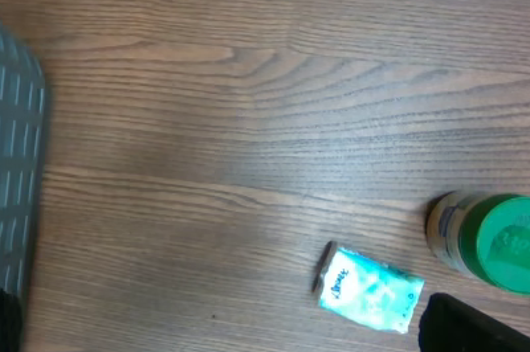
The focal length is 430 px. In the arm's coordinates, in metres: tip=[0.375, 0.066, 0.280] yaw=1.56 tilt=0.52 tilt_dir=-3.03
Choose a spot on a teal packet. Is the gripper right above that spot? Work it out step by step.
Teal packet: pixel (369, 291)
Where the gripper would land: (236, 216)
Error right in the image: about 0.107 m
Error up in the image: about -0.056 m
Image right, in the arm's axes = (cos(yaw), sin(yaw)) = (cos(1.56), sin(1.56)) = (0.011, 1.000)
Image up, in the arm's axes = (-sin(yaw), cos(yaw)) = (-1.000, 0.011)
Move = error right * image right + error up * image up = 0.107 * (0.011, 1.000) + (-0.056) * (-1.000, 0.011) = (0.057, 0.106) m
Goal = tip + move = (0.375, 0.066) + (0.057, 0.106) = (0.432, 0.172) m
Length of the move = sqrt(0.057^2 + 0.106^2) = 0.120 m
Lined up (within 0.02 m)? 0.120 >= 0.02, so no
